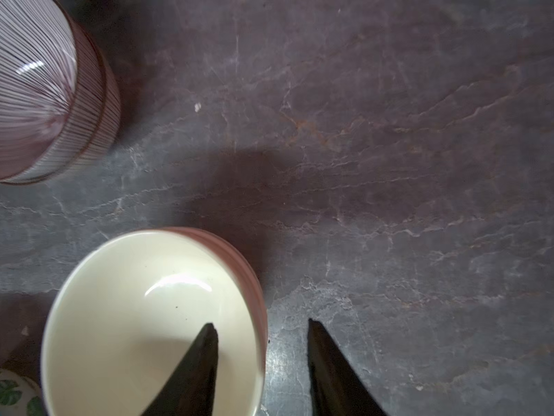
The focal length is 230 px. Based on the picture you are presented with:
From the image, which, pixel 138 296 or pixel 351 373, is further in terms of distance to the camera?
pixel 138 296

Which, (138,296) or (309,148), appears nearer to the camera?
(138,296)

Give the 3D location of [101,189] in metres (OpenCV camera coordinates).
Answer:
(-0.159, -0.015, 0.197)

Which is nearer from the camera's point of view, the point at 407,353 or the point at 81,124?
the point at 81,124

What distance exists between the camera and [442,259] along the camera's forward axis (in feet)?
0.677

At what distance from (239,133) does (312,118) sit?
0.065 m

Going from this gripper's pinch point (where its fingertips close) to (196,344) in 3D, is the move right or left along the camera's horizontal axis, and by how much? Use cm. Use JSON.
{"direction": "left", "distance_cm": 2.0}

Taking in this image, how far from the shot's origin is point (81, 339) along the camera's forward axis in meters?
0.122

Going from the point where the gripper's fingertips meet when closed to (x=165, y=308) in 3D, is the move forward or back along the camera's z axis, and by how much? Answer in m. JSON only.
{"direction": "forward", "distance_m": 0.064}

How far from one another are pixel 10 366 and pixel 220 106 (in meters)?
0.285

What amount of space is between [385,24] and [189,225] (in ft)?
0.781

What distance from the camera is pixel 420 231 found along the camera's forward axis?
8.13 inches

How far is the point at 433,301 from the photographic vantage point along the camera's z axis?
0.205m

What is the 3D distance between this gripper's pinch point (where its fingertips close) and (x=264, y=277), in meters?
0.105

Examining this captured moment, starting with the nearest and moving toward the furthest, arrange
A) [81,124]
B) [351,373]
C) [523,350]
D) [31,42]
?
[351,373], [81,124], [31,42], [523,350]

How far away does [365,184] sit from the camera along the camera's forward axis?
0.206 meters

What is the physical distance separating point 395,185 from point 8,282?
35.2 centimetres

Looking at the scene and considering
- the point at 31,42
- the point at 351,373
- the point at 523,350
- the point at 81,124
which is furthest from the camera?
the point at 523,350

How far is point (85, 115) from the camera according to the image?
5.11 inches

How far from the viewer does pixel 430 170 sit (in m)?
0.208

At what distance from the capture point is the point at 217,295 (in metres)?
0.163

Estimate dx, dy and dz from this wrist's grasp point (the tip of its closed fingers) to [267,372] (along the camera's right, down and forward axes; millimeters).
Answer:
(-1, 80, 103)

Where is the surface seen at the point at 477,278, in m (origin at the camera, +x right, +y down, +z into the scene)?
(0.163, 0.054, 0.207)

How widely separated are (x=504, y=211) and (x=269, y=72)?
0.740 ft

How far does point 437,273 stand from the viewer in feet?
0.676

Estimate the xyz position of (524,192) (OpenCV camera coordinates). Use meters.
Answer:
(0.203, -0.012, 0.210)

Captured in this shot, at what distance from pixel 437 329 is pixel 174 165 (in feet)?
0.842
